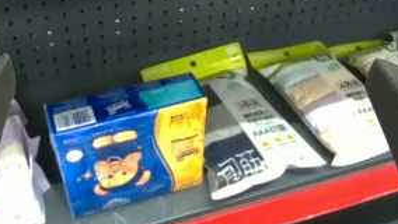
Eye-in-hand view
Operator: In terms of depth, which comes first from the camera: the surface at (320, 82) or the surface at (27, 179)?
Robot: Of the surface at (320, 82) and the surface at (27, 179), the camera is closer to the surface at (27, 179).
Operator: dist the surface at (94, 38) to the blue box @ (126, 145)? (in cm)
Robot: The 3D distance between the surface at (94, 38) and the blue box @ (126, 145) comes to 24.5 cm.
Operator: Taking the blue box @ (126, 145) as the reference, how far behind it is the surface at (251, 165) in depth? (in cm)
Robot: Subtracting the depth of the blue box @ (126, 145) from that of the surface at (251, 165) gives 7.9 cm.
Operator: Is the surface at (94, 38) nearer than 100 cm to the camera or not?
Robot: Yes.
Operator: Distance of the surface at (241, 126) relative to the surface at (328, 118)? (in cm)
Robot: The vector from the surface at (328, 118) to the surface at (241, 126) has a length of 12.7 cm.
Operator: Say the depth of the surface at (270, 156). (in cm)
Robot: The range from the camera to the surface at (270, 156) is 55.6 cm.
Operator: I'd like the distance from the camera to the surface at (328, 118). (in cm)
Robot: In this image, the depth of the surface at (328, 118) is roughly 62.7 cm.
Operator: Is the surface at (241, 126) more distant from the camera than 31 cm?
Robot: Yes.
